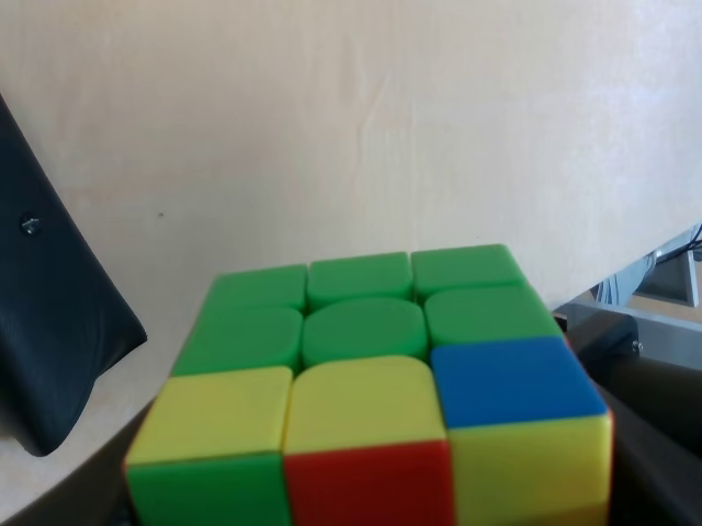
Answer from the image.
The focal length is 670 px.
[request] Can you tell if the cube at 373,384 is closer to the camera than pixel 42,395? Return a boolean.
[reply] true
[request] Which has more distance from the camera: pixel 285,295 or pixel 45,78?
[reply] pixel 45,78
[request] Report the depth difference of pixel 519,136 with respect to pixel 271,110. (Unit: cm) Digits only.
[reply] 13.4
